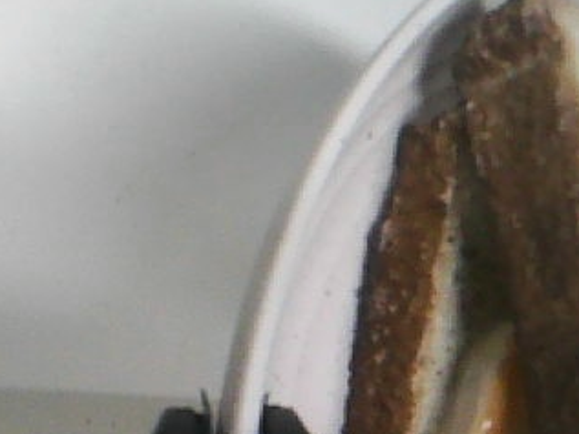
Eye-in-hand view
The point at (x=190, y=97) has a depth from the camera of 0.269 meters.
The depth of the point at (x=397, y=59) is 0.142 meters.
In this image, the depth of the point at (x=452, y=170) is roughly 0.157 meters.
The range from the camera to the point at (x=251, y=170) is 0.280 meters.
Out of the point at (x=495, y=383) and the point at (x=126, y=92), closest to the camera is the point at (x=495, y=383).
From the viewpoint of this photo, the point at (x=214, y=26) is 0.282 meters away.
